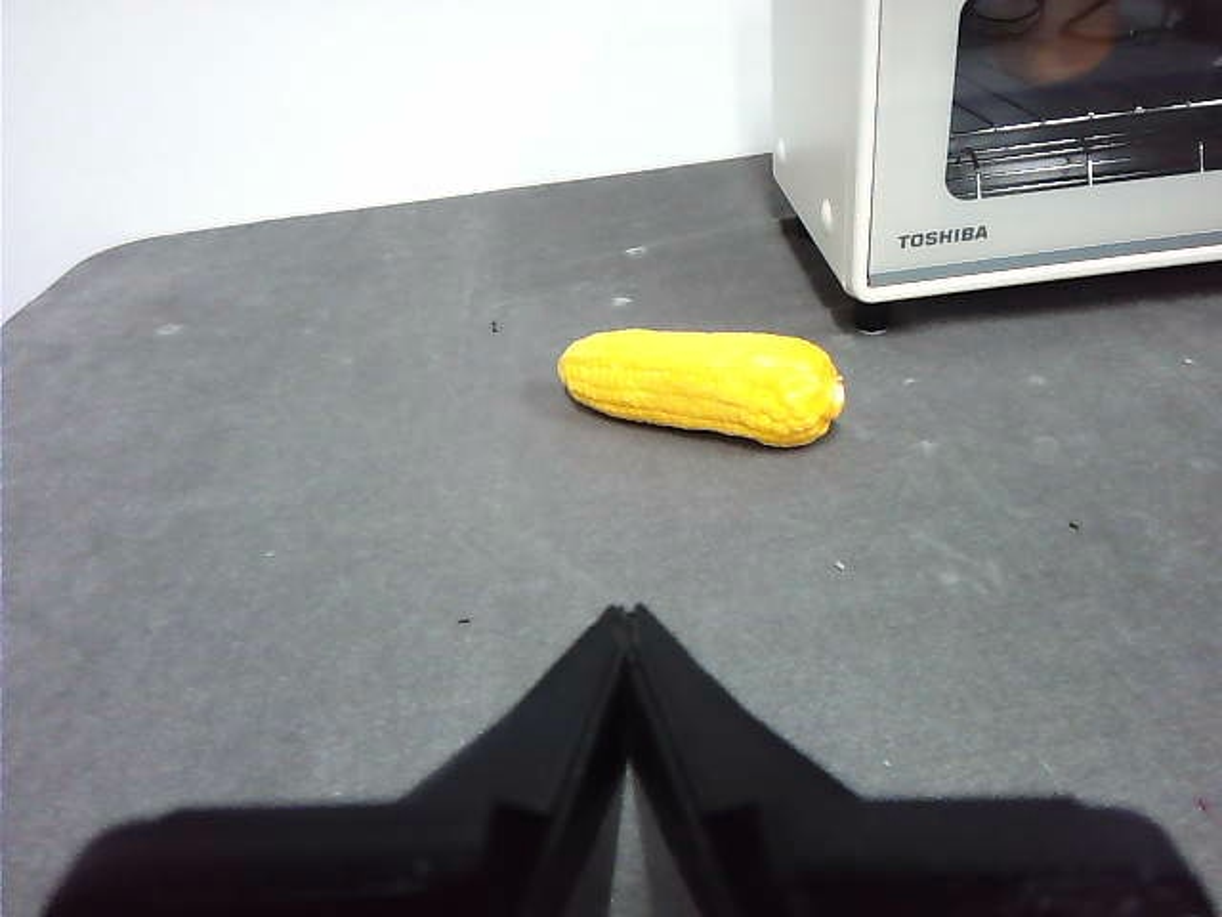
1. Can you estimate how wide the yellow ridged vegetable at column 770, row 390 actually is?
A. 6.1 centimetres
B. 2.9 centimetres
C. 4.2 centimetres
C
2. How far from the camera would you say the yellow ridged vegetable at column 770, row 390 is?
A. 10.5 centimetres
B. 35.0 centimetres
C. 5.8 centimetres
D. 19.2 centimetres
B
